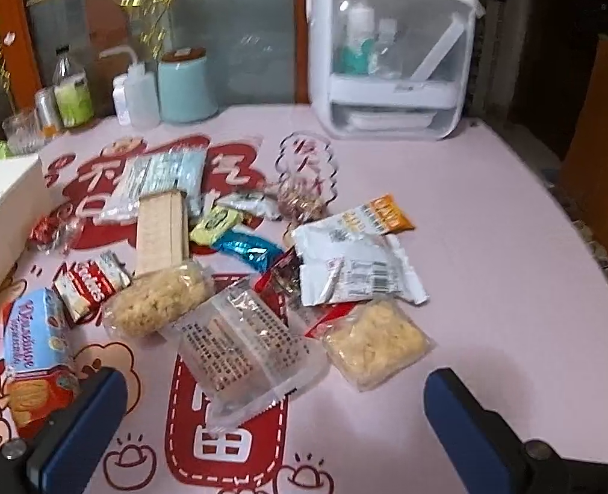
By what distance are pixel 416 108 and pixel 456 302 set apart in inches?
14.07

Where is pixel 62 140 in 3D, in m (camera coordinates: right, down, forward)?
(-0.502, -0.233, 0.633)

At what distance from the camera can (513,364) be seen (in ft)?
0.96

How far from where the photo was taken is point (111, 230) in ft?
1.37

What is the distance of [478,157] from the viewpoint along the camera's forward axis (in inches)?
23.21

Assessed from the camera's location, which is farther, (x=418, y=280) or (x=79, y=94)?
(x=79, y=94)

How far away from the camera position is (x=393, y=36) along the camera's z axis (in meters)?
0.50

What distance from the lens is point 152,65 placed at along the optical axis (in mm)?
674

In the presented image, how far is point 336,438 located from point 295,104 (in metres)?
0.68

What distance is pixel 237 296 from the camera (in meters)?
0.30

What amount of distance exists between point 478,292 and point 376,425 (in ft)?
0.62

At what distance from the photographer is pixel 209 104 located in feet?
2.12

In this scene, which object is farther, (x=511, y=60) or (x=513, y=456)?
(x=511, y=60)

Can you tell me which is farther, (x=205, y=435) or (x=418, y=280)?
(x=418, y=280)

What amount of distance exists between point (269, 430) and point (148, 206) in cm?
28.9

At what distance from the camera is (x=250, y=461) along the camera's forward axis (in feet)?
0.76

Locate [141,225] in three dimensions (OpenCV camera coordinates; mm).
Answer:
(-184, -25, 389)
